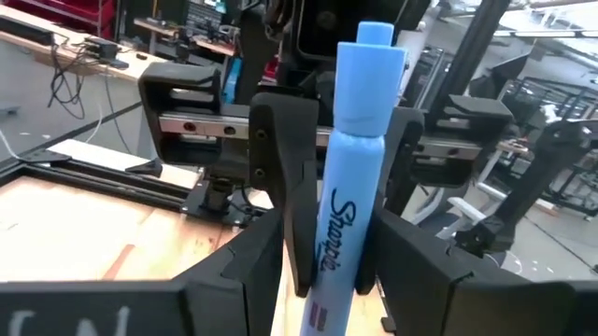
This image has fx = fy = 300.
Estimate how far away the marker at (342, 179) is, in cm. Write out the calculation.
Real size ≈ 1.6 cm
Endpoints: (323, 177), (378, 184)
Size in pixels = √((378 − 323)² + (184 − 177)²) = 55 px
Distance = focal length × real size ÷ size in pixels = 300 × 1.6 ÷ 55 = 8.7 cm
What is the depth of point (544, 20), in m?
4.423
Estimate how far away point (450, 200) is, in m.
1.514
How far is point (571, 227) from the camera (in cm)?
469.3
